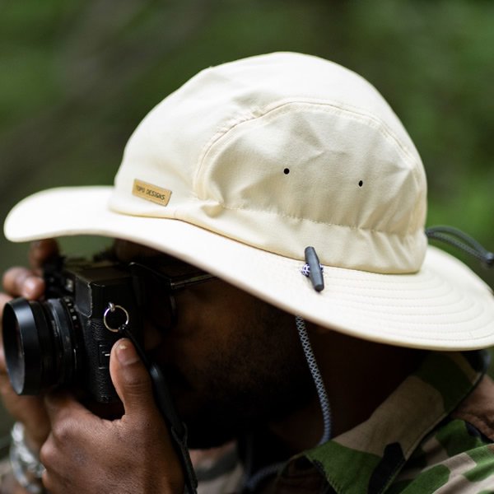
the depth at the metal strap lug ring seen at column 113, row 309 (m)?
0.645 m
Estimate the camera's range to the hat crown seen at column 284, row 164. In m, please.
0.612 m
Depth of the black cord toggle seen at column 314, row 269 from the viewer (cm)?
58.8 cm
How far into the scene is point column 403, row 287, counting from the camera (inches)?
25.4 in
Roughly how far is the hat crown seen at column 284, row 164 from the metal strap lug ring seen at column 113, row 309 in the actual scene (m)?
0.148 m
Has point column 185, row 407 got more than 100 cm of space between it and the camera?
no
